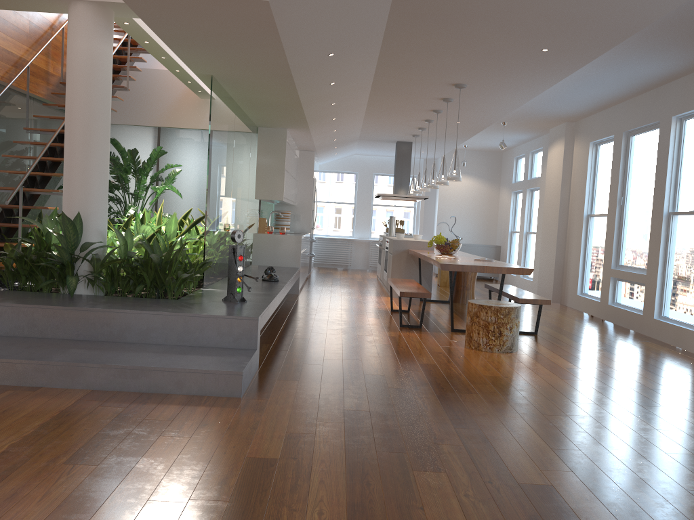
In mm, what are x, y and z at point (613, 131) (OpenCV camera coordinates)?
(3371, -1624, 7598)

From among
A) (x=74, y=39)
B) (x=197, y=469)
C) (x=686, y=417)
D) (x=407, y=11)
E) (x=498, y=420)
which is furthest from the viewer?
(x=74, y=39)

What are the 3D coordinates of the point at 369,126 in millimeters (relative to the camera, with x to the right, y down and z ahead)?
(350, -2056, 9277)

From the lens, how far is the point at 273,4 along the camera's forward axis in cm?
348

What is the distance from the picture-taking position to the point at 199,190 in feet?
29.3

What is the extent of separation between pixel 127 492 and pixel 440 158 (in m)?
11.4

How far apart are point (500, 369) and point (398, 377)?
35.8 inches

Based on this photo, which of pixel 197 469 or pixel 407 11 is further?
pixel 407 11

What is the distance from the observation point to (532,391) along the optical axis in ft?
13.0

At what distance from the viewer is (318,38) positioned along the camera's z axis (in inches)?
171

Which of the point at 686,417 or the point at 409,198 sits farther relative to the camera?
the point at 409,198

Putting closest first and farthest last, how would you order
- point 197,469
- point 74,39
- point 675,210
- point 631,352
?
point 197,469 → point 74,39 → point 631,352 → point 675,210

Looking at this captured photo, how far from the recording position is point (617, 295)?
7.42m

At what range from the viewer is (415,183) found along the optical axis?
360 inches

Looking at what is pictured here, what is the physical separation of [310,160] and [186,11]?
23.2ft

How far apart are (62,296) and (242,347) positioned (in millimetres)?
1512

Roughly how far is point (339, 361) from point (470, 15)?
2.64m

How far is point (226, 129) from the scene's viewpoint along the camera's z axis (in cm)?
607

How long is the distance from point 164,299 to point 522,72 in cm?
379

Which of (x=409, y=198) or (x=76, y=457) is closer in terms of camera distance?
(x=76, y=457)

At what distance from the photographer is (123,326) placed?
402 cm

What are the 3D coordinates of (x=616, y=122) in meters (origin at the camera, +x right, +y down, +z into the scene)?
(3.38, -1.73, 7.54)

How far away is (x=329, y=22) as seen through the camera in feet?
13.4
